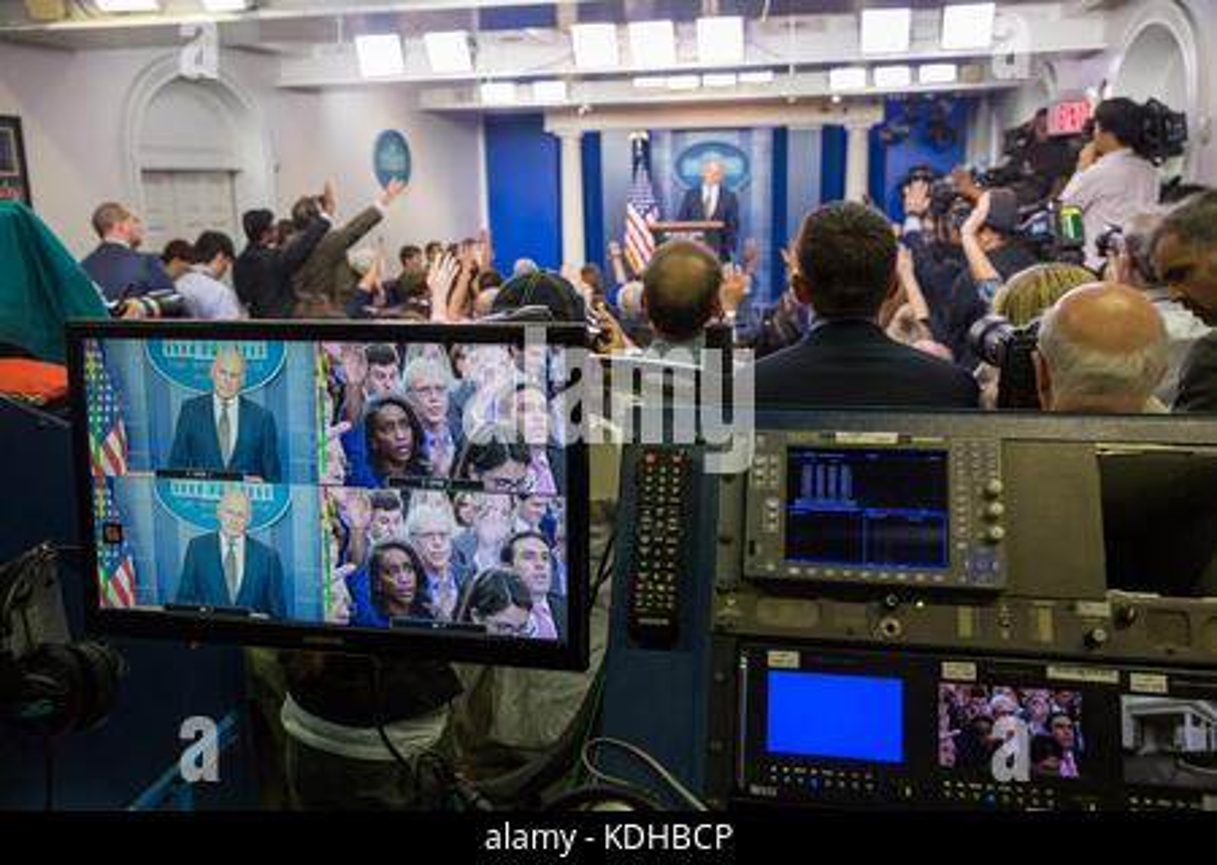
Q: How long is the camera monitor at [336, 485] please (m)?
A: 0.554 metres
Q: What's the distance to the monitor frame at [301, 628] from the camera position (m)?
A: 1.796 metres
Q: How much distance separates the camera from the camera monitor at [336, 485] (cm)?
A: 176.0 centimetres
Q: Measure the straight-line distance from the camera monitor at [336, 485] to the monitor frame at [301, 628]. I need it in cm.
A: 16.9 centimetres
